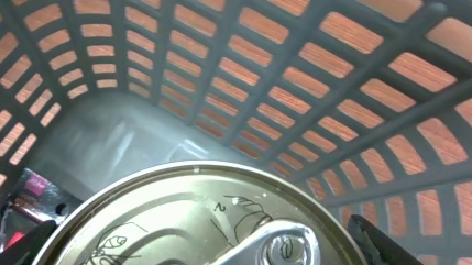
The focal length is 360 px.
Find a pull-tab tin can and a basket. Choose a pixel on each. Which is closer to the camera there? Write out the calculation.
Pull-tab tin can: pixel (200, 236), depth ≈ 7.9 cm
Basket: pixel (318, 47), depth ≈ 16.9 cm
Comparison: 7.9 < 16.9
Answer: pull-tab tin can
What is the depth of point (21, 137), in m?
0.263
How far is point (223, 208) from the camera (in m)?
0.082
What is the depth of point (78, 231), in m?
0.079
